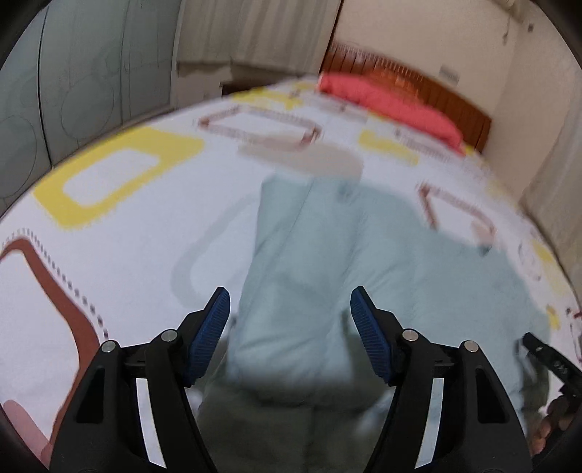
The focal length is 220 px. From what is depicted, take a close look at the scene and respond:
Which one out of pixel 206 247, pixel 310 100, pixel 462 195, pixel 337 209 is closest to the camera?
pixel 206 247

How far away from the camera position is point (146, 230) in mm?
173

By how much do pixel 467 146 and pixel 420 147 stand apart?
3.420 feet

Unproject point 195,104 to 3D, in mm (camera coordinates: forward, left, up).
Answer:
(1744, 916, 1248)

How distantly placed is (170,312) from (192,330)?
7.3cm

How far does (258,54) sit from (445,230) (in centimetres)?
168.6

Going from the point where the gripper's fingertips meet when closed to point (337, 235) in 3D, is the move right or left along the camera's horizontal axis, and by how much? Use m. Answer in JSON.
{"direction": "right", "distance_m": 0.039}

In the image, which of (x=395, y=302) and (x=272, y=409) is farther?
(x=395, y=302)

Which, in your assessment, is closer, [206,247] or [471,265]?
[206,247]

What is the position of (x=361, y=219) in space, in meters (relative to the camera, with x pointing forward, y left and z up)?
(0.206, -0.068, 0.015)

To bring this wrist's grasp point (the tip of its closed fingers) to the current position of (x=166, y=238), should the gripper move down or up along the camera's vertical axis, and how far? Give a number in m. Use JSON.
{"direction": "up", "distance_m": 0.032}

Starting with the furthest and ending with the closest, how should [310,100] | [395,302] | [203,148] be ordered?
[310,100] → [203,148] → [395,302]

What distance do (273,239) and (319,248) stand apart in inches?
1.38

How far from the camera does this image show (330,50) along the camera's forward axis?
1168mm

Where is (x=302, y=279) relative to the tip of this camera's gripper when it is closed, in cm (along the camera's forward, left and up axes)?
(1.3, -0.8, 0.6)

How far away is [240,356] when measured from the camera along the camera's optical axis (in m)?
0.103

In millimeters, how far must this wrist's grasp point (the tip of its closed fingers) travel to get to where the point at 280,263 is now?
25

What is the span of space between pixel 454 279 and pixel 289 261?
181 mm

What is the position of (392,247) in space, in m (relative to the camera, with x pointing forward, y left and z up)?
(0.190, -0.093, -0.011)

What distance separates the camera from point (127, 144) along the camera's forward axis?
0.271 meters

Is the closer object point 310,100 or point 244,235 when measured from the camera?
point 244,235

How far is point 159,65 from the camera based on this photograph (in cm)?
131.7

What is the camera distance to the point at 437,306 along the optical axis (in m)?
0.159

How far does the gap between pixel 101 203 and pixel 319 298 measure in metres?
0.241

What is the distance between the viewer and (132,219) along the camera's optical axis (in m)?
0.178

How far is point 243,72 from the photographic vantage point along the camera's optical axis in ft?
4.766

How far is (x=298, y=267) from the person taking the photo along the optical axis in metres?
0.149
